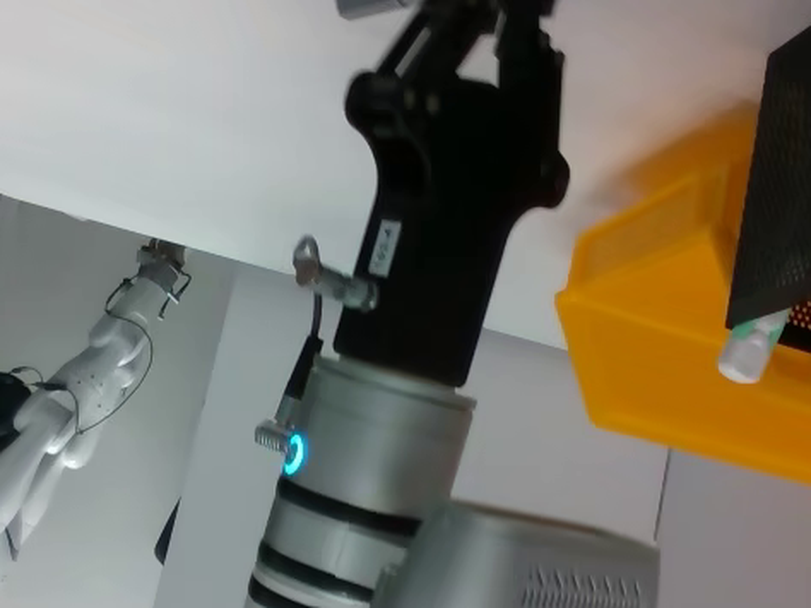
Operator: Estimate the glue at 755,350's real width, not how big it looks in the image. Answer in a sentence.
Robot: It measures about 1.5 cm.
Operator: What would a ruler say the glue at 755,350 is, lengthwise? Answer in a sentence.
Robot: That's around 2.4 cm.
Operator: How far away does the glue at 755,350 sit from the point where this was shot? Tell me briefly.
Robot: Somewhere near 36.3 cm.
